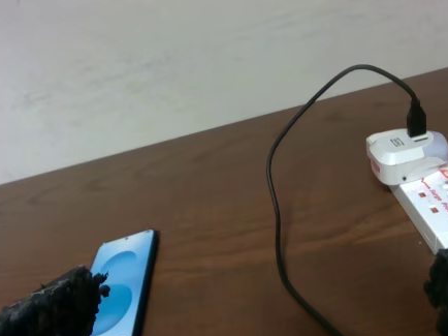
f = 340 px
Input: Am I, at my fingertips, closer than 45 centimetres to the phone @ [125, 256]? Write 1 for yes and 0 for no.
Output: 1
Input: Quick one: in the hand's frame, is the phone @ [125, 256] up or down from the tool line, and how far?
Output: 17.8 centimetres down
